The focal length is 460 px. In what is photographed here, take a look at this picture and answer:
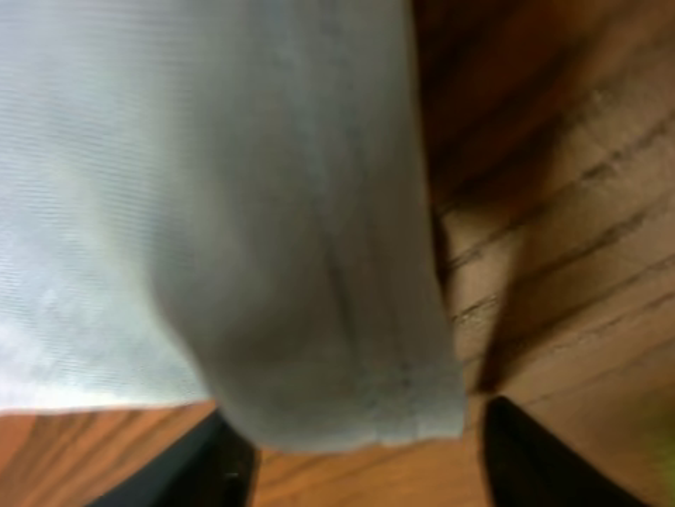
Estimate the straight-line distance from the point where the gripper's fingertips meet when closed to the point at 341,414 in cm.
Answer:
0.7

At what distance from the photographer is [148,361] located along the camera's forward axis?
10.8cm

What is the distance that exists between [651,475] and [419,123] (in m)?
0.108

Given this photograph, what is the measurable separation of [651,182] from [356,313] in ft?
0.173

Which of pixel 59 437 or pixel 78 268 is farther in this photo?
pixel 59 437

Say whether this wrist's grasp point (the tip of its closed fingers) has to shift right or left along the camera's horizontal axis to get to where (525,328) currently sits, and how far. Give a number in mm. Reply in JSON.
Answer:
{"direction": "right", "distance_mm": 30}

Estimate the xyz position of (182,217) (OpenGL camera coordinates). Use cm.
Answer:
(-2.6, 0.6, -7.9)

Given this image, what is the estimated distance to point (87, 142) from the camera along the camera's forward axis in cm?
7.4

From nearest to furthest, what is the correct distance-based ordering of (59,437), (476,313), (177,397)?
(476,313) < (177,397) < (59,437)

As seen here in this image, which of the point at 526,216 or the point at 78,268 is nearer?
the point at 526,216

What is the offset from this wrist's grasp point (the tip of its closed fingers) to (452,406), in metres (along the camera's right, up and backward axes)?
(0.019, 0.001, -0.004)

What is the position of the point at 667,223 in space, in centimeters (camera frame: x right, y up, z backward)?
(5.3, 0.5, -6.9)

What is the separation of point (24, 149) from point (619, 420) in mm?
128

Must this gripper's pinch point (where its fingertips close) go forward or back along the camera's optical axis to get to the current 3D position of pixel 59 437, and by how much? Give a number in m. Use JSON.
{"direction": "forward", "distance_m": 0.051}

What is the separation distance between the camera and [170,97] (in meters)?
0.067

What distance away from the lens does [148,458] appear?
0.145 metres

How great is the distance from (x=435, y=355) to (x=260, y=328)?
3.5 centimetres

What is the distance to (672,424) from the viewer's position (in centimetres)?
9.5

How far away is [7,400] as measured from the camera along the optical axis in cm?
12.9

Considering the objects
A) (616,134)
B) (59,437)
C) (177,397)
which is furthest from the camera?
(59,437)

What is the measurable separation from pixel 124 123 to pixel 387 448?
0.097 meters

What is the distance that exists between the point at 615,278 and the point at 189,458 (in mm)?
75

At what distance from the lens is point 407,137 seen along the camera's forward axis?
66 mm

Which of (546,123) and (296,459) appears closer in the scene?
(546,123)

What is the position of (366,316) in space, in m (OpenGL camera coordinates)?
(0.006, -0.012, -0.085)

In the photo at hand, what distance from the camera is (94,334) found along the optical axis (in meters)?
0.104

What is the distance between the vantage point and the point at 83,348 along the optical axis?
0.353 ft
